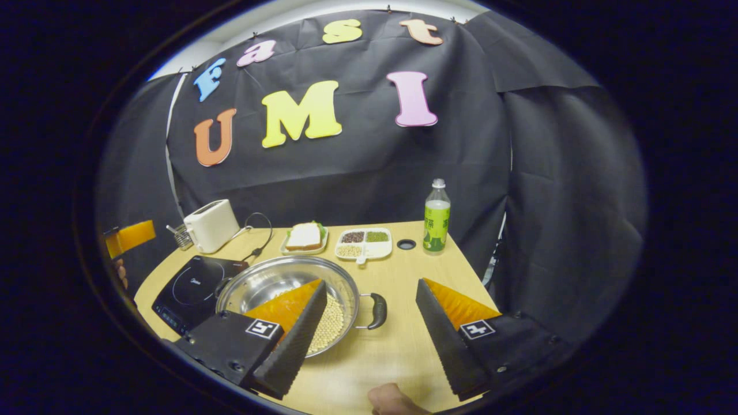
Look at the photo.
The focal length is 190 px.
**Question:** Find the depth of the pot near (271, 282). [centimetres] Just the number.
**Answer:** 32.6

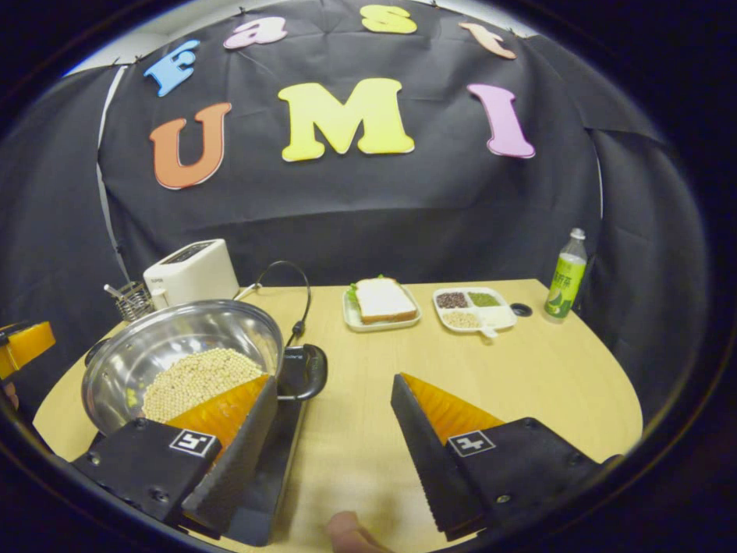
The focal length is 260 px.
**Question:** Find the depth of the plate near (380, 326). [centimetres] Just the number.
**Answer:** 44.5

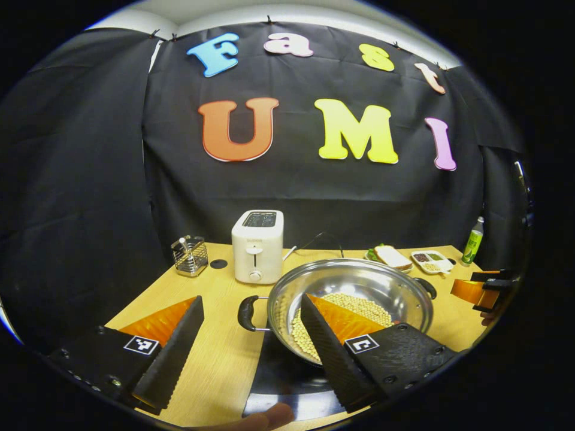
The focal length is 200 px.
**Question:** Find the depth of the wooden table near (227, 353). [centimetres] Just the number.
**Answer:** 21.7

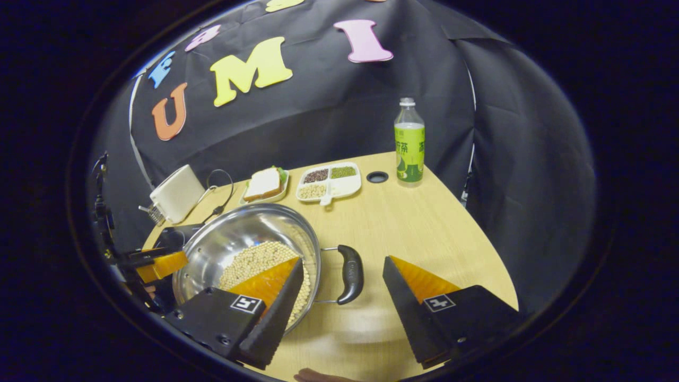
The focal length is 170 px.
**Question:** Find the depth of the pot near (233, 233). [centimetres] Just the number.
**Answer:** 27.2

